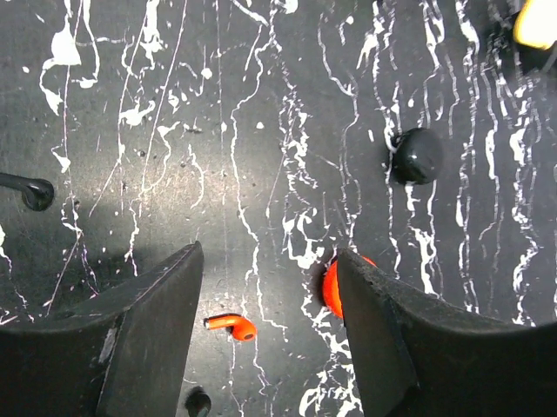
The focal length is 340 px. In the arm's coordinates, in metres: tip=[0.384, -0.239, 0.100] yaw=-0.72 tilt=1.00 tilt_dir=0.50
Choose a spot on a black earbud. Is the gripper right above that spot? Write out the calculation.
Black earbud: pixel (37, 191)
Going straight down, the gripper lands at: (209, 243)
Error right in the picture ≈ -0.094 m
Error up in the picture ≈ 0.030 m
Picture right, in the arm's axes = (cos(yaw), sin(yaw)) = (cos(-0.72), sin(-0.72)) = (0.752, -0.659)
Picture up, in the arm's axes = (-sin(yaw), cos(yaw)) = (0.659, 0.752)
Move = error right · picture right + error up · picture up = -0.094 · (0.752, -0.659) + 0.030 · (0.659, 0.752) = (-0.051, 0.085) m
Goal = tip + move = (0.384, -0.239) + (-0.051, 0.085) = (0.333, -0.154) m
Distance to move = √((-0.051)² + 0.085²) = 0.099 m
Lined up (within 0.02 m)? 0.099 ≥ 0.02, so no
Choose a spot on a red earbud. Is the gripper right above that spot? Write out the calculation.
Red earbud: pixel (244, 330)
Going straight down, the gripper lands at: (209, 243)
Error right in the picture ≈ 0.020 m
Error up in the picture ≈ -0.056 m
Picture right, in the arm's axes = (cos(yaw), sin(yaw)) = (cos(-0.72), sin(-0.72)) = (0.752, -0.659)
Picture up, in the arm's axes = (-sin(yaw), cos(yaw)) = (0.659, 0.752)
Move = error right · picture right + error up · picture up = 0.020 · (0.752, -0.659) + (-0.056) · (0.659, 0.752) = (-0.022, -0.055) m
Goal = tip + move = (0.384, -0.239) + (-0.022, -0.055) = (0.362, -0.294) m
Distance to move = √((-0.022)² + (-0.055)²) = 0.059 m
Lined up (within 0.02 m)? 0.059 ≥ 0.02, so no
